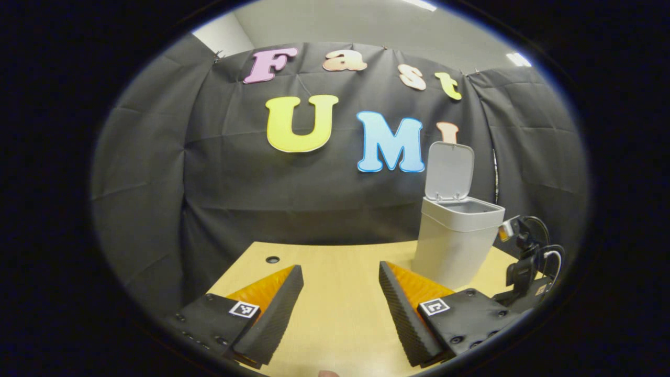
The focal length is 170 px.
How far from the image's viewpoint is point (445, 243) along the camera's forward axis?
13.67 inches

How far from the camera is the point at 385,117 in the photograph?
726 mm

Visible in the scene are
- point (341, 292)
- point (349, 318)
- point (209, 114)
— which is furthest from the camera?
point (209, 114)

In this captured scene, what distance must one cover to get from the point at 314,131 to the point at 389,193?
480 millimetres

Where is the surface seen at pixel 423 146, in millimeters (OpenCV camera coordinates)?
(479, -283, 768)

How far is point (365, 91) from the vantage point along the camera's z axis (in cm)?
69.8

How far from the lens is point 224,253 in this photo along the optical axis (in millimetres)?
776

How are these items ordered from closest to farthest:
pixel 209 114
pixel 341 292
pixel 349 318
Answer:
pixel 349 318
pixel 341 292
pixel 209 114

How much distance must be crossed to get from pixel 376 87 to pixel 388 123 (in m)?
0.251

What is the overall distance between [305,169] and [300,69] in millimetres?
649

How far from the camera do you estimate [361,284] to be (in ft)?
1.587

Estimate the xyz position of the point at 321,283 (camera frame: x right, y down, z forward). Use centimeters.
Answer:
(-4.0, 34.8, 49.5)

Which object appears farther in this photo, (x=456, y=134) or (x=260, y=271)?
(x=456, y=134)

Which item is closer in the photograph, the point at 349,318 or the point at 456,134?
the point at 349,318

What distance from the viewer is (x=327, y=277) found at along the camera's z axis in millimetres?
531

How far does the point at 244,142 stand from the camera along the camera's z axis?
0.696 metres

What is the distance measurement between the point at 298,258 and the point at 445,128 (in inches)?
43.41

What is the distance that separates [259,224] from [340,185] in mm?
462

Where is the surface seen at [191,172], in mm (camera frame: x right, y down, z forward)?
(-798, -132, 687)

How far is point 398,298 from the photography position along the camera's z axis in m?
0.082

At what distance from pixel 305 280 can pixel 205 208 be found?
0.697 m

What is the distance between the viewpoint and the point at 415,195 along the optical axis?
769mm

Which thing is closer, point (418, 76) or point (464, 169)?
point (464, 169)
